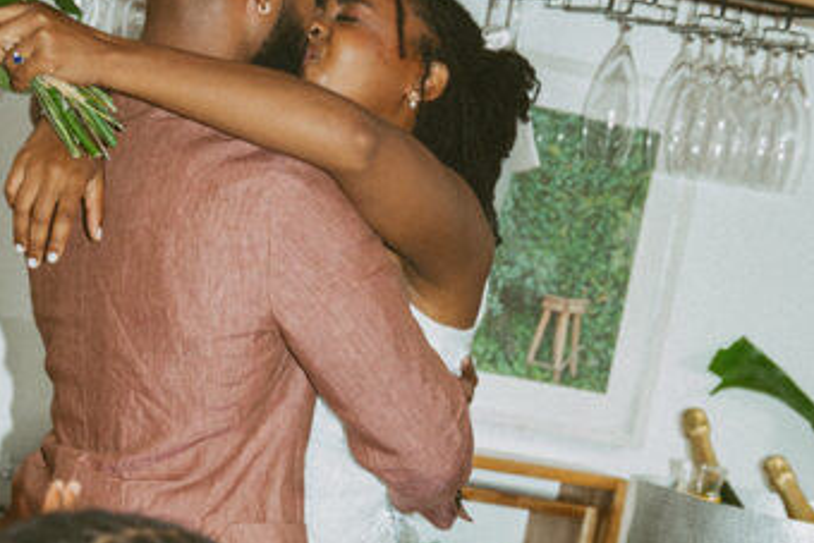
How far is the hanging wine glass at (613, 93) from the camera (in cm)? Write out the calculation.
Edges: (621, 26), (606, 159)
True span: about 20.6 cm
Span in pixels = sqrt((621 - 606)^2 + (159 - 26)^2) = 134 px
Focal length: about 2120 px
Distance from the camera = focal length * true span / span in pixels = 2120 * 20.6 / 134 = 325.9 cm
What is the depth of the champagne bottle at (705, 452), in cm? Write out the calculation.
Edges: (684, 409), (719, 501)
True span: about 16.4 cm
Span in pixels = sqrt((719 - 684)^2 + (501 - 409)^2) = 98 px
Distance from the camera = focal length * true span / span in pixels = 2120 * 16.4 / 98 = 354.8 cm
